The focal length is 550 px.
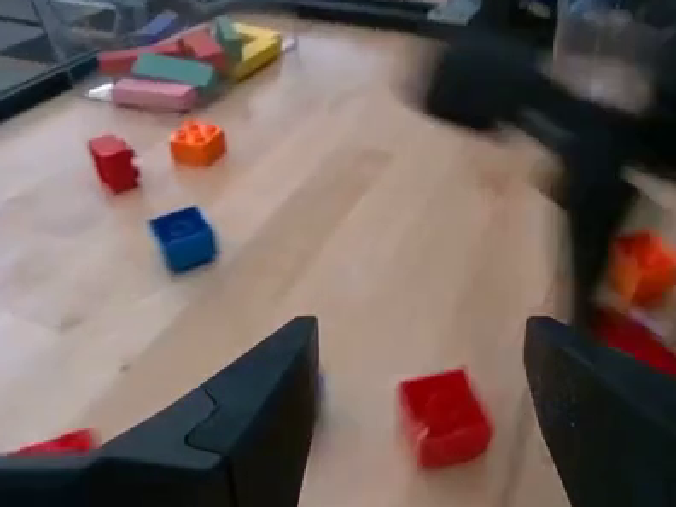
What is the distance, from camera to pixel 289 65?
0.596 meters

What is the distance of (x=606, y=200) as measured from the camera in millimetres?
161

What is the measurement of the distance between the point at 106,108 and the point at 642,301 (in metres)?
0.480

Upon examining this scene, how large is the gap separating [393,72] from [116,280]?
1.196ft

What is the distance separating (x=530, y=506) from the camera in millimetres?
222

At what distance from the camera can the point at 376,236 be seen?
14.28 inches

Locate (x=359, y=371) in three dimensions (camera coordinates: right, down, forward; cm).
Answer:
(1.1, 5.9, 27.9)

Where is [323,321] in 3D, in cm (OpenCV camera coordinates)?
(-0.8, 3.8, 30.7)

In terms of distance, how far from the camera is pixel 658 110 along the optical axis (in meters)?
0.159

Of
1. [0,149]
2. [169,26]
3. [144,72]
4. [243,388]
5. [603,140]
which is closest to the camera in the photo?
[243,388]

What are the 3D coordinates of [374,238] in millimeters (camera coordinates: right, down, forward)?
(24, -10, 361)

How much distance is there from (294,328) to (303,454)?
0.070 ft

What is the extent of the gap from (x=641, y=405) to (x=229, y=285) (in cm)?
28.5

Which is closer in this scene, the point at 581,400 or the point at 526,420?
the point at 581,400

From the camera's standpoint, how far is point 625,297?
0.306 meters

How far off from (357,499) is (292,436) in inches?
6.36

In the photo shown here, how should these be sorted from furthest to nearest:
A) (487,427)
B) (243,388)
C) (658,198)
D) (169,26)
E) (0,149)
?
(169,26)
(0,149)
(658,198)
(487,427)
(243,388)

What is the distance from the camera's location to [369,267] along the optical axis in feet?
1.117

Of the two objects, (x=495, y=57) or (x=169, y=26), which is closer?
(x=495, y=57)

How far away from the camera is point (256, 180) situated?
42.4 centimetres

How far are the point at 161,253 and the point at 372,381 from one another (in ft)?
0.551

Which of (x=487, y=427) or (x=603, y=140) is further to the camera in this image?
(x=487, y=427)

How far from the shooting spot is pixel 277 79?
0.568 meters
